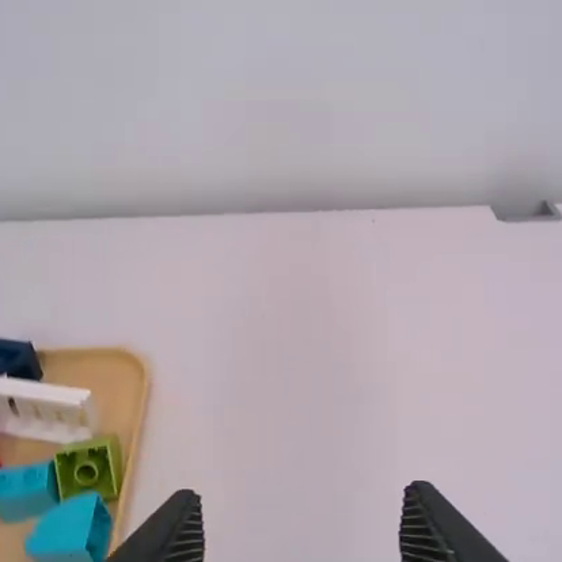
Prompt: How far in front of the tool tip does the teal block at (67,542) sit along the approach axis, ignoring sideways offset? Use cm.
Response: 12.0 cm.

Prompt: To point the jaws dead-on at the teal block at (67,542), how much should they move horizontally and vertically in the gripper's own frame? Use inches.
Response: 4.7 in to the left, 5.7 in down.

